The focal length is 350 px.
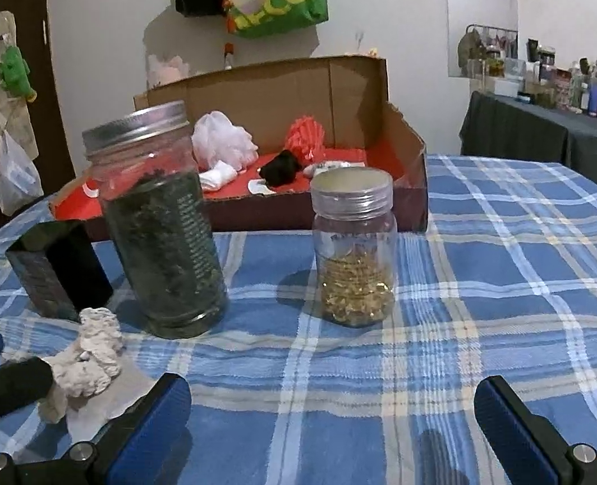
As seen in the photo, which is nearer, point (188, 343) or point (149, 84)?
point (188, 343)

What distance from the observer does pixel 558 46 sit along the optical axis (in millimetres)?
947

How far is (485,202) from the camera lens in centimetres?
31.0

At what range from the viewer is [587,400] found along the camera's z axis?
110 mm

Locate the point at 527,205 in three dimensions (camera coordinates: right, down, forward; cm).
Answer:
(23.3, -4.4, 29.9)

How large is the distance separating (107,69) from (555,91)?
5.874 ft

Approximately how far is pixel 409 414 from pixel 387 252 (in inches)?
3.20

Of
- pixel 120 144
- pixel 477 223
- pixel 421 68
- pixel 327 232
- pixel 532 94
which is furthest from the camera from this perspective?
pixel 421 68

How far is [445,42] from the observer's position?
1.07 m

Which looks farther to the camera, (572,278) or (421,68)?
(421,68)

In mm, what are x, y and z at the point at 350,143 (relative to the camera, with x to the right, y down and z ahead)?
(74, -146, 490)

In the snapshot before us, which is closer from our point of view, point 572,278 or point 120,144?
point 120,144

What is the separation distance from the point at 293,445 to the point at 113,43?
1.67 meters

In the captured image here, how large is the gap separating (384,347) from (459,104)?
4.303 feet

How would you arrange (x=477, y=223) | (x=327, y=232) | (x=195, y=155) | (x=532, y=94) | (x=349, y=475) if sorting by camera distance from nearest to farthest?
1. (x=349, y=475)
2. (x=327, y=232)
3. (x=477, y=223)
4. (x=195, y=155)
5. (x=532, y=94)

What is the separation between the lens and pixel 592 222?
0.25m

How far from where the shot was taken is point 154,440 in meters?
0.08

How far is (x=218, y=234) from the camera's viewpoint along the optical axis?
0.28 m

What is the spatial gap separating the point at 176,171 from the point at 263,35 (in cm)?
113.2

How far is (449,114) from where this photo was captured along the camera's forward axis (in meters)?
1.20

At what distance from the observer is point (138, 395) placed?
0.493ft

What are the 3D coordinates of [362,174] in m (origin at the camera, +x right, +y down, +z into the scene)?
(0.032, -0.035, 0.171)

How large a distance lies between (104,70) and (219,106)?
1.25 m
